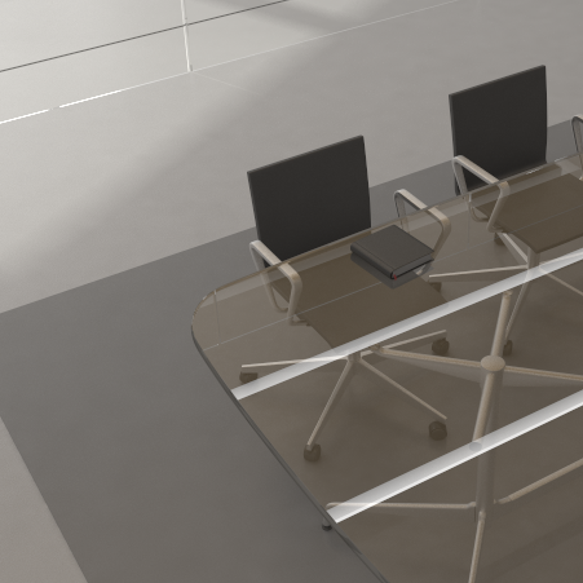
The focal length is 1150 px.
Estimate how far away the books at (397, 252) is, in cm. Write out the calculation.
Endpoints: (351, 245), (433, 258)
Physical size ≈ 23.6 cm
Size in pixels = sqrt((433 - 351)^2 + (258 - 245)^2) = 83 px
Depth = focal length * physical size / size in pixels = 1150 * 23.6 / 83 = 327.0 cm
